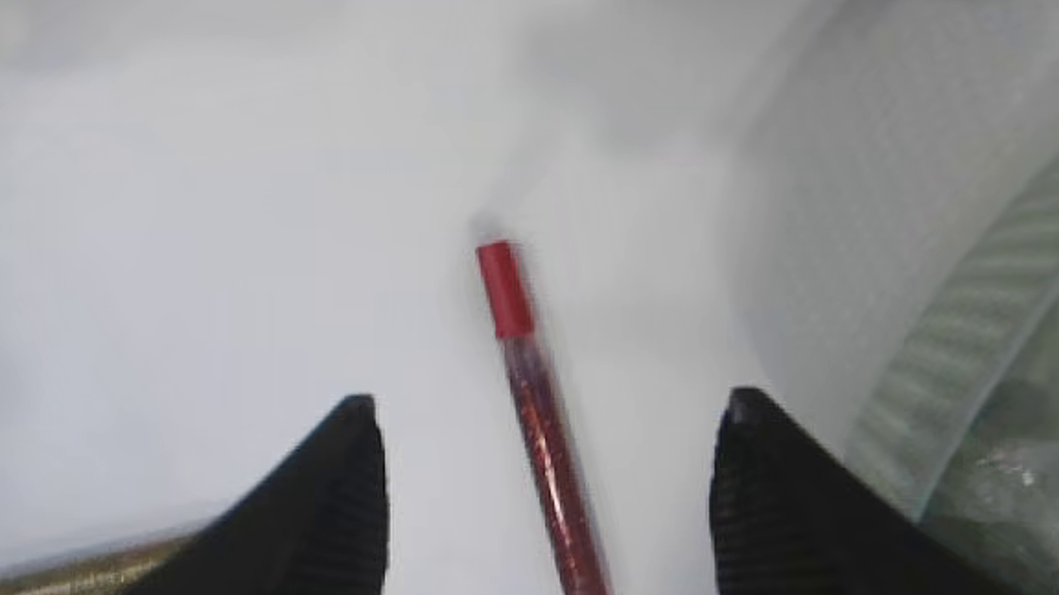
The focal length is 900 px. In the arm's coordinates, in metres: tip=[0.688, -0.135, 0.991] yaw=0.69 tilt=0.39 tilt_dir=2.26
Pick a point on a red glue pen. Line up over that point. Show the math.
Red glue pen: at (542, 430)
Going straight down, the gripper lands at: (536, 282)
Gap right in the picture ~ 0.002 m
Gap up in the picture ~ -0.048 m
Picture right, in the arm's axes = (cos(yaw), sin(yaw)) = (cos(0.69), sin(0.69)) = (0.771, 0.637)
Picture up, in the arm's axes = (-sin(yaw), cos(yaw)) = (-0.637, 0.771)
Move = gap right * picture right + gap up * picture up = 0.002 * (0.771, 0.637) + (-0.048) * (-0.637, 0.771) = (0.032, -0.036) m
New position = tip + move = (0.688, -0.135) + (0.032, -0.036) = (0.720, -0.171) m
Length of the move = sqrt(0.032**2 + (-0.036)**2) = 0.048 m
Lined up to begin with (within 0.02 m)? 0.048 >= 0.02, so no
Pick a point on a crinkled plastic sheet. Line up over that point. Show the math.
Crinkled plastic sheet: at (1048, 503)
Going straight down, the gripper lands at: (536, 282)
Gap right in the picture ~ 0.152 m
Gap up in the picture ~ -0.063 m
Picture right, in the arm's axes = (cos(yaw), sin(yaw)) = (cos(0.69), sin(0.69)) = (0.771, 0.637)
Picture up, in the arm's axes = (-sin(yaw), cos(yaw)) = (-0.637, 0.771)
Move = gap right * picture right + gap up * picture up = 0.152 * (0.771, 0.637) + (-0.063) * (-0.637, 0.771) = (0.157, 0.048) m
New position = tip + move = (0.688, -0.135) + (0.157, 0.048) = (0.845, -0.087) m
Length of the move = sqrt(0.157**2 + 0.048**2) = 0.164 m
Lined up to begin with (within 0.02 m)? 0.164 >= 0.02, so no
